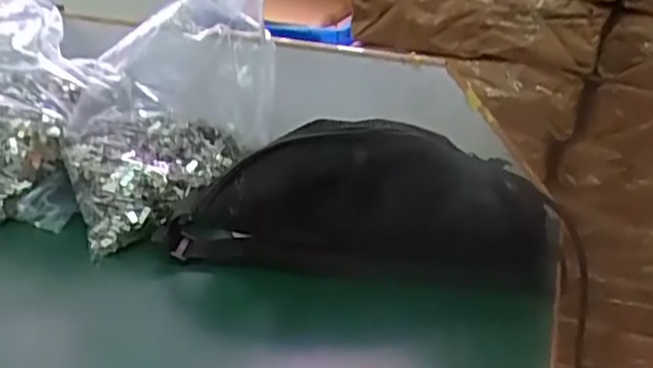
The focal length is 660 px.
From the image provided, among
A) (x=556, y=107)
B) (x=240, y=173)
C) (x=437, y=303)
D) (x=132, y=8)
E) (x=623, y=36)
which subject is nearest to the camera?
(x=240, y=173)

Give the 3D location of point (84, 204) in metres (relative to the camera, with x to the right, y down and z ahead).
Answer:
(-0.201, 0.017, 0.547)

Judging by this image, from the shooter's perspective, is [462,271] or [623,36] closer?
[462,271]

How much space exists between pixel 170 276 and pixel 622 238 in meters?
1.05

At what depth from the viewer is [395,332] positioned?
0.55 metres

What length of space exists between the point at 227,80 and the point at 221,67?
27 millimetres

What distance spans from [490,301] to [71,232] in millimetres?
361

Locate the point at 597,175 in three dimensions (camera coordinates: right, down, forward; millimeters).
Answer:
(527, -17, 1284)

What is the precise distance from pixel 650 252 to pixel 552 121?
1.063 ft

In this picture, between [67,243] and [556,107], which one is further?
[556,107]

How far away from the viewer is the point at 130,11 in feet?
2.23

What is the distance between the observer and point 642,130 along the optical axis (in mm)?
1216

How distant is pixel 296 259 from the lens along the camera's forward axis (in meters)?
0.52

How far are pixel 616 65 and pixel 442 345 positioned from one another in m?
0.83

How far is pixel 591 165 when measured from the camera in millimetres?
1280

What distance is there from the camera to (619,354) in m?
1.34

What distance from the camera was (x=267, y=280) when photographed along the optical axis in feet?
1.71

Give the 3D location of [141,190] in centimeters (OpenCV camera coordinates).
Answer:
(-15.2, 0.5, 54.4)

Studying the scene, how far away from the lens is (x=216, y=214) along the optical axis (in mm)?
501

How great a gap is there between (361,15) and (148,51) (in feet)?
2.62

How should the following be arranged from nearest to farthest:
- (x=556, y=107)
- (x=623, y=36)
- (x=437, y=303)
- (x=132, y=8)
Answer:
(x=437, y=303) → (x=132, y=8) → (x=623, y=36) → (x=556, y=107)

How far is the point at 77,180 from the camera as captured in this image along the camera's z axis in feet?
1.82

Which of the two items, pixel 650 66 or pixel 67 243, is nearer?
pixel 67 243
